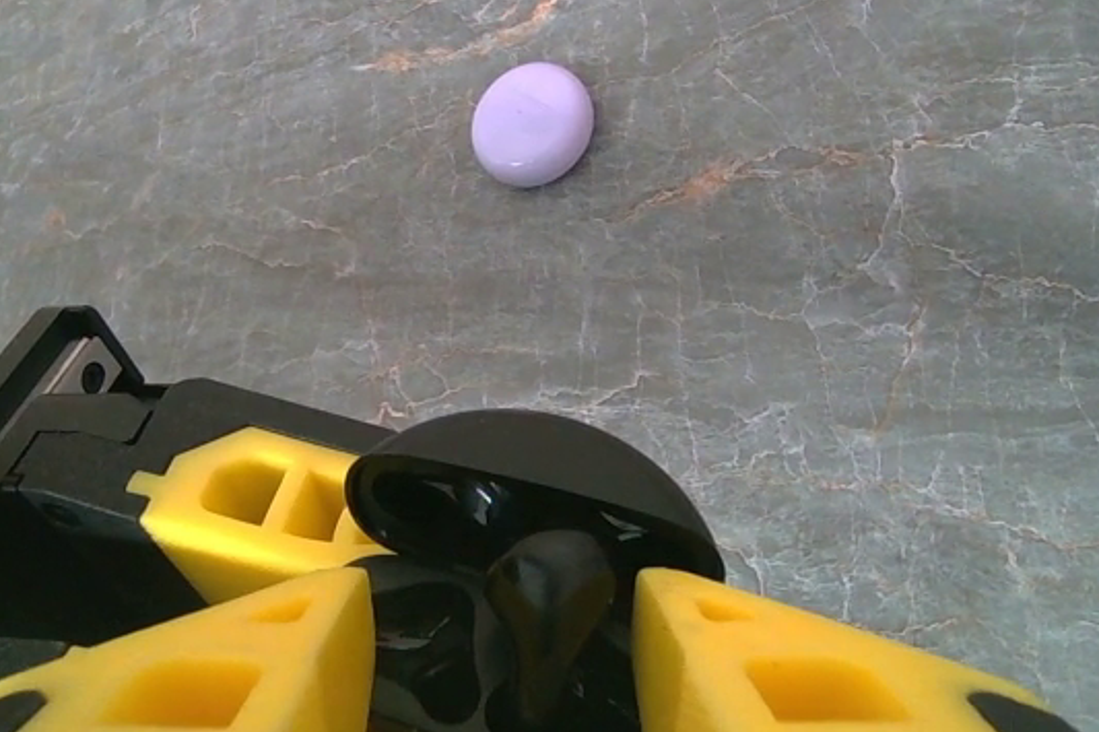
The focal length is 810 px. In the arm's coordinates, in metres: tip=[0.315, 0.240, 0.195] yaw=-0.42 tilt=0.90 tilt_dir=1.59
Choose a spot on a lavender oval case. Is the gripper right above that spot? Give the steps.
Lavender oval case: pixel (530, 124)
Where the gripper would land: (502, 605)
Offset right in the image ≈ -0.068 m (measured parallel to the ground, though from here the point appears right of the landing spot)
Offset up in the image ≈ 0.165 m
Image right, in the arm's axes = (cos(yaw), sin(yaw)) = (cos(-0.42), sin(-0.42)) = (0.913, -0.408)
Image up, in the arm's axes = (-sin(yaw), cos(yaw)) = (0.408, 0.913)
Move = offset right × image right + offset up × image up = -0.068 × (0.913, -0.408) + 0.165 × (0.408, 0.913) = (0.005, 0.178) m
New position = tip + move = (0.315, 0.240) + (0.005, 0.178) = (0.320, 0.418) m
Distance to move = √(0.005² + 0.178²) = 0.178 m
Lined up (within 0.02 m)? 0.178 ≥ 0.02, so no
